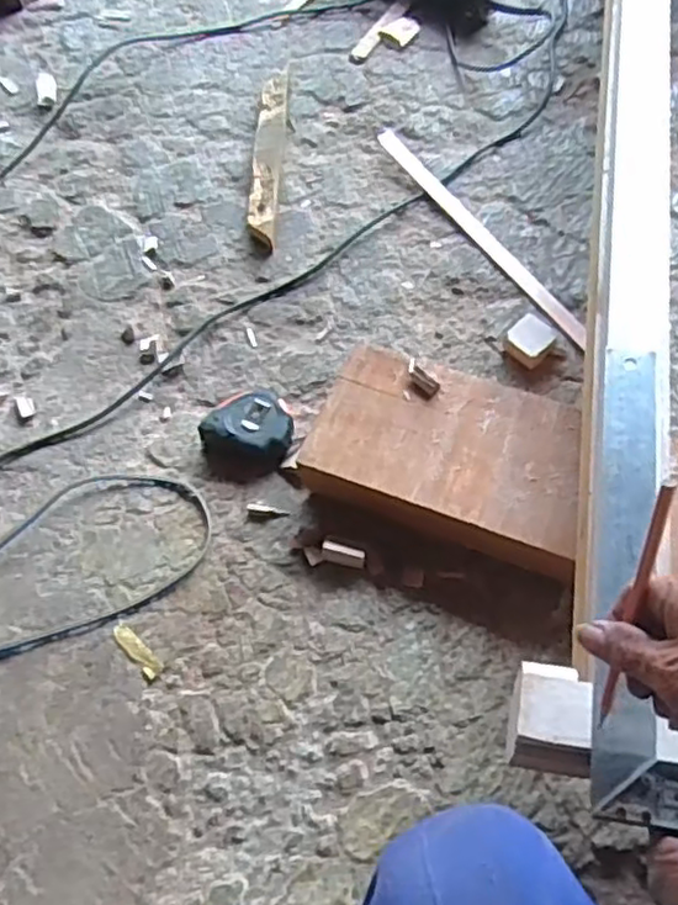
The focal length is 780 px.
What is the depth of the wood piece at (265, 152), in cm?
99.6
